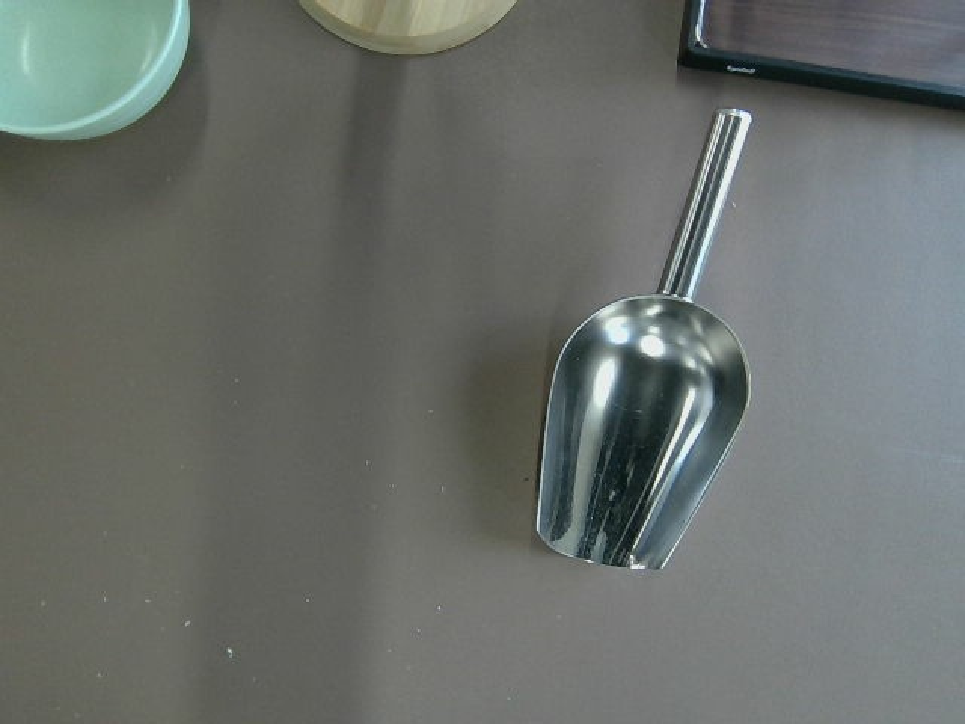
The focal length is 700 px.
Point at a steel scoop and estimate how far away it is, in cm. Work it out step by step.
Pixel: (652, 377)
Endpoints: (600, 311), (748, 370)
Size in the image = sqrt((748 - 600)^2 + (370 - 311)^2) = 159 px
Real size: about 7.8 cm
Distance = focal length * real size / size in the image = 700 * 7.8 / 159 = 34.3 cm
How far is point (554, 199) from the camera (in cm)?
38.6
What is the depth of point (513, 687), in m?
0.376
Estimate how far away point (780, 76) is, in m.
0.386
